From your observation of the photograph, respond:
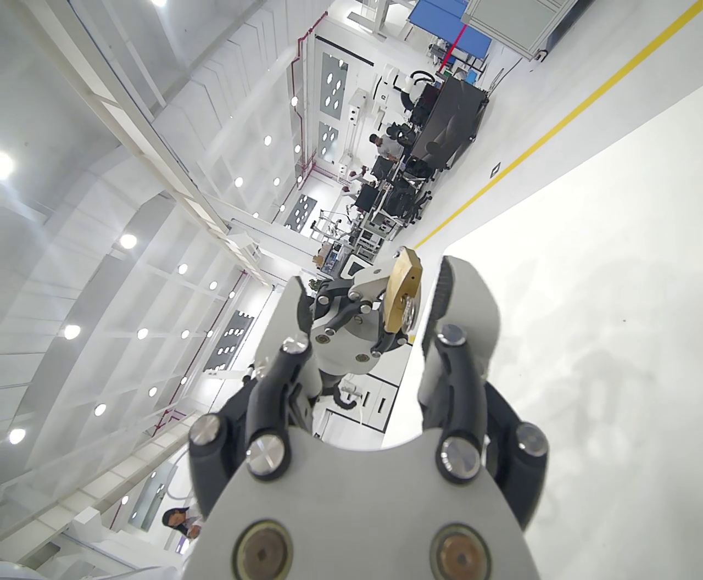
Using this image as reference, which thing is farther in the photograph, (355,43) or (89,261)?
(355,43)

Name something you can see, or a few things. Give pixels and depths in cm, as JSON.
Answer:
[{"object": "padlock", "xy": [400, 284], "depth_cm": 15.6}]

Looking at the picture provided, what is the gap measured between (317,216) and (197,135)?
3.092 metres

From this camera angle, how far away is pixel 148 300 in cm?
381.5

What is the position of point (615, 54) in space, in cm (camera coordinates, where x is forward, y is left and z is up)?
(134.7, -148.5, 126.5)

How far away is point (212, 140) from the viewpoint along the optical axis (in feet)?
12.205

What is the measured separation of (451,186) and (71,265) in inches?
173.32

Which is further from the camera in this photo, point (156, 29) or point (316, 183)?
point (316, 183)

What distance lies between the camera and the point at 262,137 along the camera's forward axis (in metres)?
4.931

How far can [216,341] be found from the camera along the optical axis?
5.863 m

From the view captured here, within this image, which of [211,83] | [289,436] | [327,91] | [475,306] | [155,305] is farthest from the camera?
[327,91]

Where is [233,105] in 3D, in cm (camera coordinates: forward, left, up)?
(381.5, 183.8, 253.4)

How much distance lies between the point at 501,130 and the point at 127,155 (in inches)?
153.38

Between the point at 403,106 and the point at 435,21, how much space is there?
245.6cm

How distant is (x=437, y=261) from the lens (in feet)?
8.944

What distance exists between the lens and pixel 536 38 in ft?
7.235

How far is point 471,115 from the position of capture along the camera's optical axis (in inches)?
132.45

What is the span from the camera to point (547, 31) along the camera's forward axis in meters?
2.130
